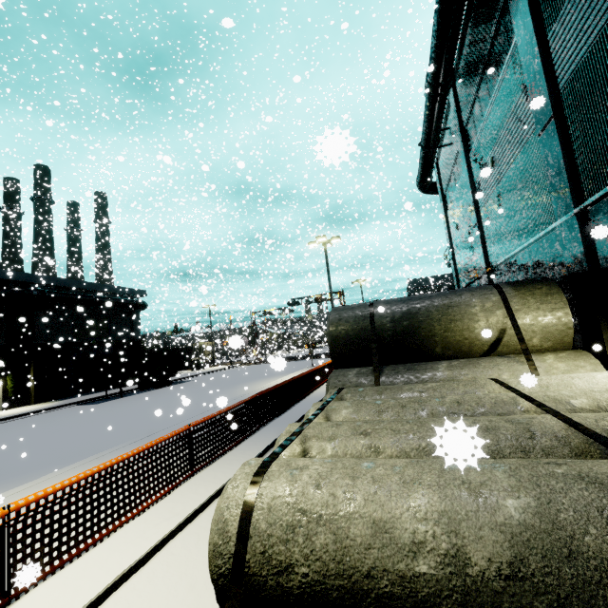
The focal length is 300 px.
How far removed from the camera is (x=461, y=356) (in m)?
7.55

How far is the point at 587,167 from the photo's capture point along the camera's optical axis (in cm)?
683

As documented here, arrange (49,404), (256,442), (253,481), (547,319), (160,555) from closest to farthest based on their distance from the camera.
(253,481) → (160,555) → (547,319) → (256,442) → (49,404)

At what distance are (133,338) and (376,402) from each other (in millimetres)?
36505

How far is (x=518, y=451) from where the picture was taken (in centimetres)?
261

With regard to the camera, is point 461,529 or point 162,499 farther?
point 162,499

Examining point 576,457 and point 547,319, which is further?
point 547,319

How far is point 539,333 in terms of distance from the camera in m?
6.89

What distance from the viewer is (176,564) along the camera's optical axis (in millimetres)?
4164

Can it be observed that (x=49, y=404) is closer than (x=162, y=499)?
No

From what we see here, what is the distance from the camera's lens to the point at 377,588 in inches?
68.9

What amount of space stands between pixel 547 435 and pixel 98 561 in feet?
18.8

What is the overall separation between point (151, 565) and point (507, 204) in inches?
564

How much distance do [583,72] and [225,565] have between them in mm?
10361

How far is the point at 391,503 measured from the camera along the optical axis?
6.39 feet

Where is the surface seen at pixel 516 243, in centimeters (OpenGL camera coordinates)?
(790, 224, -1130)

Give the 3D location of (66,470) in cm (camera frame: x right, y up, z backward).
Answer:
(-625, -438, -799)

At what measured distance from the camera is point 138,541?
15.0 ft

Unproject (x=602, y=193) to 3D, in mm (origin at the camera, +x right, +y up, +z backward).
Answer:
(5997, 2221, -6102)

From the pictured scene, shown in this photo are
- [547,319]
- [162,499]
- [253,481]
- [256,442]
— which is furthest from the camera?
[256,442]

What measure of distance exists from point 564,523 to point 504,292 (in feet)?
22.6

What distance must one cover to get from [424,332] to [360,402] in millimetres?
3909

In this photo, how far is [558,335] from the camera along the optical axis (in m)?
6.82
